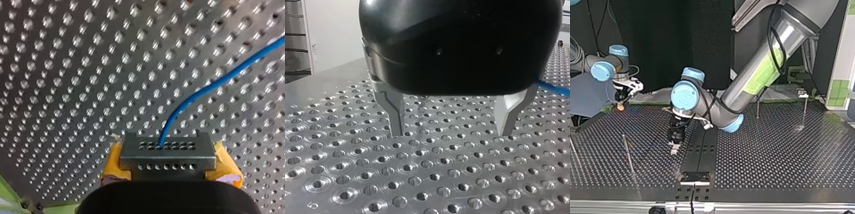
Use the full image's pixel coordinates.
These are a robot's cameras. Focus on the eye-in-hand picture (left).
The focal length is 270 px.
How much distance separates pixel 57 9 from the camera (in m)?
0.23

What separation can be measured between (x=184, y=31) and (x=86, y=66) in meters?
0.10

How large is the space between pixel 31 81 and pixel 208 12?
0.622 feet

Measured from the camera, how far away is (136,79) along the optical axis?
0.25 meters

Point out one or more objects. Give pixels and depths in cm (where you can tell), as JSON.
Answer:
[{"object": "blue cable", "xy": [239, 67]}, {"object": "grey block", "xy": [168, 149], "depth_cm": 11.9}]

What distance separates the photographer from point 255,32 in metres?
0.20

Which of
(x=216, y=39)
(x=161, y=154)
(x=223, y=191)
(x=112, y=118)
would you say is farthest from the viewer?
(x=112, y=118)

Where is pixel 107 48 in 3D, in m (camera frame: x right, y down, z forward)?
(-0.030, -0.051, 0.239)

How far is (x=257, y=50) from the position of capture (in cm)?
20.5

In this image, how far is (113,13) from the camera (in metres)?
0.22

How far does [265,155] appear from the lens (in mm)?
271

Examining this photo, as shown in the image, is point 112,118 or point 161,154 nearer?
point 161,154

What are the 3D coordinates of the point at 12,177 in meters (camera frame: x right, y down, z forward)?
(-0.197, 0.108, 0.424)

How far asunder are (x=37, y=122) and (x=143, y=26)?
18.4 cm

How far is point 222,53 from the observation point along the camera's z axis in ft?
0.70

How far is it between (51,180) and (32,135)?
0.09m

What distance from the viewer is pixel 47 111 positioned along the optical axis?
12.14 inches

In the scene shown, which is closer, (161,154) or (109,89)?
(161,154)
